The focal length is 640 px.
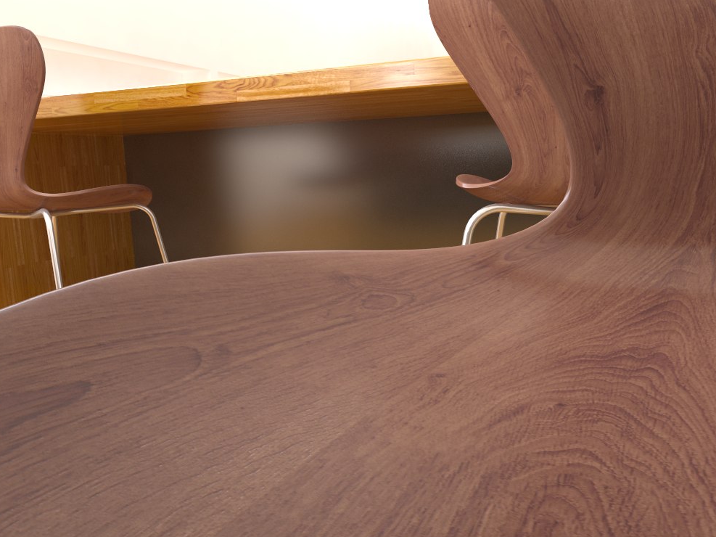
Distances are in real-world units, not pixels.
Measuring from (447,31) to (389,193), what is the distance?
3.70 ft

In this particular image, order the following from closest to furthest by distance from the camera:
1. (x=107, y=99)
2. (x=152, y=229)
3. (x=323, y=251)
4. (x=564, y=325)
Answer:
(x=564, y=325) < (x=323, y=251) < (x=107, y=99) < (x=152, y=229)

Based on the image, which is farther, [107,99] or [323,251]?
[107,99]

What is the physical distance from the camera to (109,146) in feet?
7.33

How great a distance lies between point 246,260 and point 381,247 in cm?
180

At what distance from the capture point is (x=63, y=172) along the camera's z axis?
6.73 ft

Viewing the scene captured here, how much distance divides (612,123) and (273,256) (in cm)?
14

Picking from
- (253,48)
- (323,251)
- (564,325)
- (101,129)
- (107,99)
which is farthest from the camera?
(253,48)

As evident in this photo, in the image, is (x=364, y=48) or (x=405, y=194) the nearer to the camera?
(x=405, y=194)

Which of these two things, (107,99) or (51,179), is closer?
(107,99)

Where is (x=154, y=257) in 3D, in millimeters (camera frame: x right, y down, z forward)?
(-734, -38, 2328)

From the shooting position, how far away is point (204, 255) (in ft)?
7.37

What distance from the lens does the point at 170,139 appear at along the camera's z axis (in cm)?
222

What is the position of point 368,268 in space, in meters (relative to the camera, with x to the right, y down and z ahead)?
(0.00, 0.00, 0.24)

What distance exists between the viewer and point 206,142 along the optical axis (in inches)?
85.4

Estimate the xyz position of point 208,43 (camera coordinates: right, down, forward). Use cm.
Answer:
(-95, -143, 410)

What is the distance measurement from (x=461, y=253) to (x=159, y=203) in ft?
7.10

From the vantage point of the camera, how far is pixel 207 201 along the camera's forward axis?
2206mm

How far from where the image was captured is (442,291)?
0.78 feet

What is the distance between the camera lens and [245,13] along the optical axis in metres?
4.49

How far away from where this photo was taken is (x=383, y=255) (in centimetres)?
25

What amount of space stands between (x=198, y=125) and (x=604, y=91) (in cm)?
178

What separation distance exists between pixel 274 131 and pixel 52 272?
825mm
